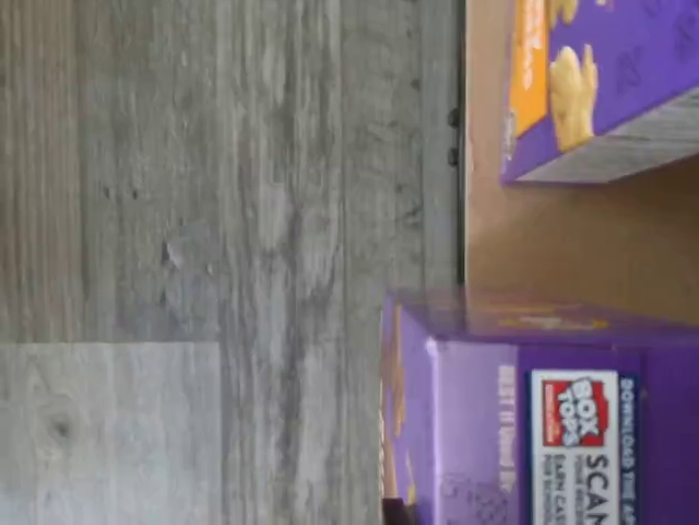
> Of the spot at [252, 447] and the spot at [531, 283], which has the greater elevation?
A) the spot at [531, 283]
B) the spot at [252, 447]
A)
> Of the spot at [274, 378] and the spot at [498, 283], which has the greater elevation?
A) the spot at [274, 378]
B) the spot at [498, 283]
B)
